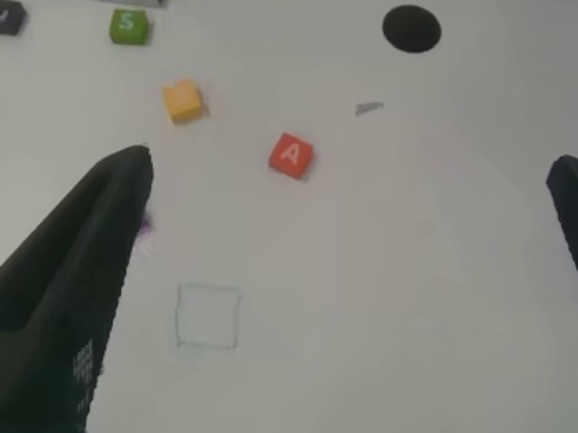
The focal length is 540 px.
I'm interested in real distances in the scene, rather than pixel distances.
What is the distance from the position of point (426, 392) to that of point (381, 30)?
1.116 feet

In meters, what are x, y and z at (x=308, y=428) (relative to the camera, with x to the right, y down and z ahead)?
(0.015, 0.158, 0.407)

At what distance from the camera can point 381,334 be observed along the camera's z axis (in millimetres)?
432

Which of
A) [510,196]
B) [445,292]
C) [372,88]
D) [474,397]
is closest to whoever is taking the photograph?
[474,397]

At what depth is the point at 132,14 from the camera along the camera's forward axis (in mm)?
506

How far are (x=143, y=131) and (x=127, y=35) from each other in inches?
3.81

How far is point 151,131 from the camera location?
1.593 feet

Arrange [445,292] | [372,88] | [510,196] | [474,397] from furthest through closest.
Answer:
[372,88] > [510,196] > [445,292] > [474,397]

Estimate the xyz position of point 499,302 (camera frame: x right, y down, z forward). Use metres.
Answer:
(0.174, 0.071, 0.442)

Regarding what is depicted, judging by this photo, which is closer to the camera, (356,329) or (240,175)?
(356,329)

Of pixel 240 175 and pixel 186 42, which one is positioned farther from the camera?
pixel 186 42

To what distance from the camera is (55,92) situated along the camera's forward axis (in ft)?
1.626

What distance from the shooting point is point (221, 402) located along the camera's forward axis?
0.413 metres

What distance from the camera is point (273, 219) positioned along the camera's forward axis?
0.461 m

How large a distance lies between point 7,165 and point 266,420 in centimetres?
30.6

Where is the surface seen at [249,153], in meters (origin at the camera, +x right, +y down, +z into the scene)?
(-0.034, -0.056, 0.481)

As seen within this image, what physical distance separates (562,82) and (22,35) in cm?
52.6

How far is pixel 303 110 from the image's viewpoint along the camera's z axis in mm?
497

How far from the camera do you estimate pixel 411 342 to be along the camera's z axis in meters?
0.430

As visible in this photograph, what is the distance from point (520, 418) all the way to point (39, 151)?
45.4 cm

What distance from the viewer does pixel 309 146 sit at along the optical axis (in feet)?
1.531

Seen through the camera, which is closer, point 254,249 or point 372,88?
point 254,249

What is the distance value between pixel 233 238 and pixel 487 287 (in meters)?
0.216
